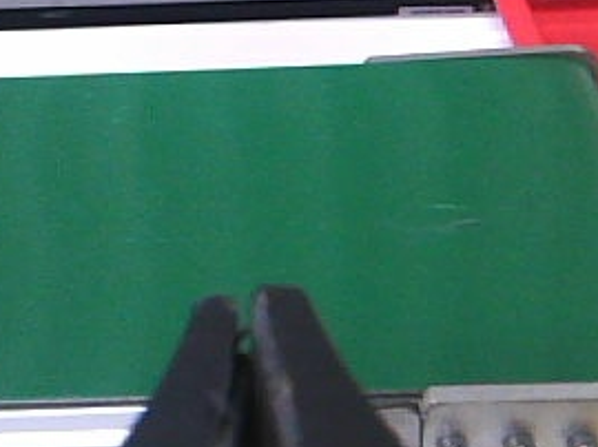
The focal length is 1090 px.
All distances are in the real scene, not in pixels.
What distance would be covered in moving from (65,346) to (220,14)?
1.048 feet

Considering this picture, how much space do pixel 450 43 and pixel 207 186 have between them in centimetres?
24.1

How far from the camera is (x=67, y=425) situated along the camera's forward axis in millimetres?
250

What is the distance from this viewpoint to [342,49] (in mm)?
519

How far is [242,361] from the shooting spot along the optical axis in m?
0.10

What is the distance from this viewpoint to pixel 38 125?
1.122 feet

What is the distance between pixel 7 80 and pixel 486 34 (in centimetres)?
25.3

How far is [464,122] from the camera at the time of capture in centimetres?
33.6

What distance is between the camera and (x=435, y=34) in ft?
1.73

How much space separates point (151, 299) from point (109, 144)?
0.07m

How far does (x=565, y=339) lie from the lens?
0.855ft

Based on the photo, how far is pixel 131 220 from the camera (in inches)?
11.89

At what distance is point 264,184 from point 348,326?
0.06 metres

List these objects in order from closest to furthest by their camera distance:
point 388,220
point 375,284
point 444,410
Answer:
point 444,410 < point 375,284 < point 388,220

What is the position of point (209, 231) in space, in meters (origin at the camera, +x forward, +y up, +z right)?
(0.298, -0.002, -0.024)

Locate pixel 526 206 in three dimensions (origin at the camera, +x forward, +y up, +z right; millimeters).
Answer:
(302, 5, 62)

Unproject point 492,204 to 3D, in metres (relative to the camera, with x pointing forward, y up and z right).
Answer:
(0.303, 0.005, 0.053)

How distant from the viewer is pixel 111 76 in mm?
364

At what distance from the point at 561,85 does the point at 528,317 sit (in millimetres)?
112

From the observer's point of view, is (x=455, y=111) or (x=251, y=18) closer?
(x=455, y=111)

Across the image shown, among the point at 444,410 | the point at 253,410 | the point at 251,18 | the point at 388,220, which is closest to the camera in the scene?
the point at 253,410

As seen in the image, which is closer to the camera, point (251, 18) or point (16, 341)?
point (16, 341)

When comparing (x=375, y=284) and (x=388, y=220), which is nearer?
(x=375, y=284)
